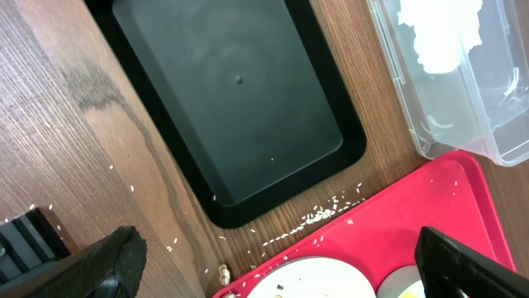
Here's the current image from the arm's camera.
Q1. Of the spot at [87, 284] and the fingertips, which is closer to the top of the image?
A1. The fingertips

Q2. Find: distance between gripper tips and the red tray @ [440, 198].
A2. Approximately 15 in

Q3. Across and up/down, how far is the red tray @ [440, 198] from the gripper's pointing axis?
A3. Right: 9 in, then down: 7 in

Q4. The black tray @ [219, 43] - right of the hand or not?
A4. No

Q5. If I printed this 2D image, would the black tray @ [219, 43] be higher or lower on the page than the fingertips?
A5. Higher

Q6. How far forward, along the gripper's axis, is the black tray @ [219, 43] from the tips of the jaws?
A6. Approximately 10 in

